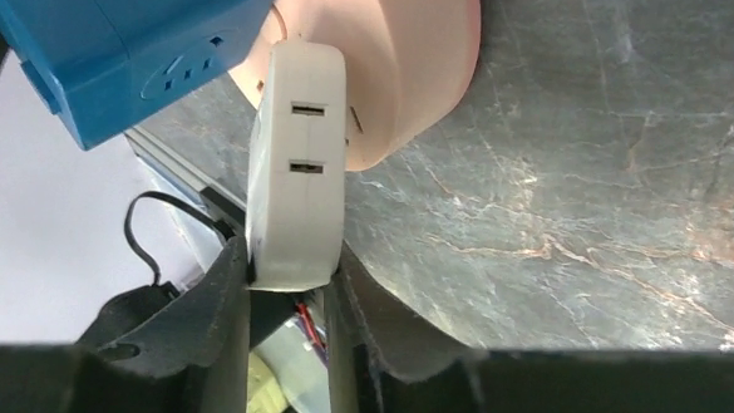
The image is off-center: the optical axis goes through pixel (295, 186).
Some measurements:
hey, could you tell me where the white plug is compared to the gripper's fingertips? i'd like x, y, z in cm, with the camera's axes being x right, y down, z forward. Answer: 0.2, -2.0, -2.7
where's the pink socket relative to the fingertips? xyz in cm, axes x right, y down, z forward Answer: 2.3, -5.2, -3.3
